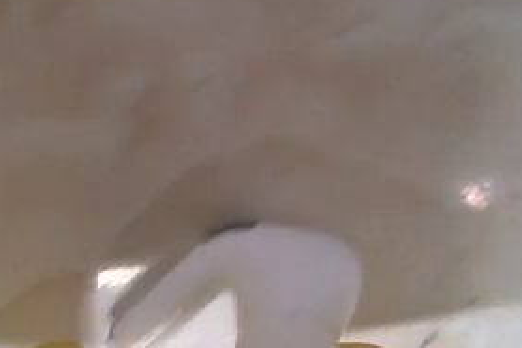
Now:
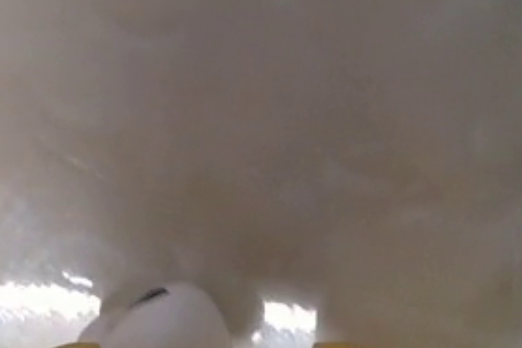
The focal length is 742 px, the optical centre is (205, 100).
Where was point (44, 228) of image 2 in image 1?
[431, 10]
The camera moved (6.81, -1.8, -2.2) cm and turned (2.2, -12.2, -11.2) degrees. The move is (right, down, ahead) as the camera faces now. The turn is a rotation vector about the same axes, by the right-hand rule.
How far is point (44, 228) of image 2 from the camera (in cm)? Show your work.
In image 1: (431, 10)
Lens distortion: small
Without the rotation = (431, 10) rotated by (-2.2, 12.2, 11.2) degrees = (629, 98)
Parallax in x = 629 - 44 = 585 px
Pixels from centre = 629 - 205 = 424 px
Depth = (focal length * move right - pixels from centre * move ahead) / parallax = (742 * 6.81 - 424 * (-2.2)) / 585 = (5053.02 - (-932.8)) / 585 = 5985.82 / 585 = 10.2 cm
